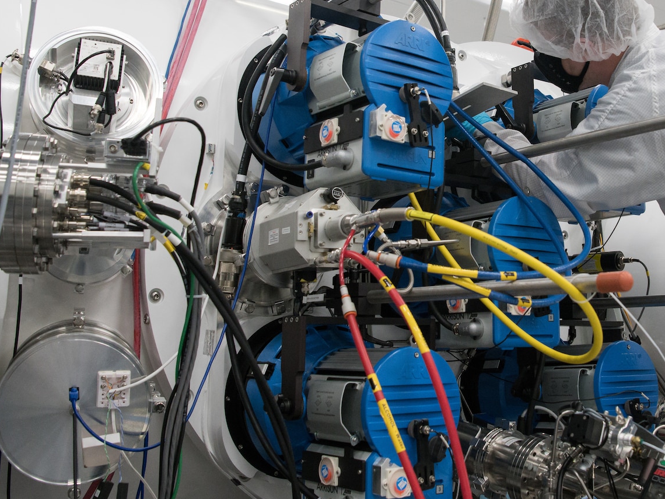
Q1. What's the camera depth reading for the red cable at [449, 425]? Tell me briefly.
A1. The depth is 1.62 m.

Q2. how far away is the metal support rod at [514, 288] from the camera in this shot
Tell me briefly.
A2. 1.58 m, roughly.

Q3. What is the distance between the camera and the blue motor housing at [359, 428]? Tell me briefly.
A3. It's roughly 1.73 m from the lens.

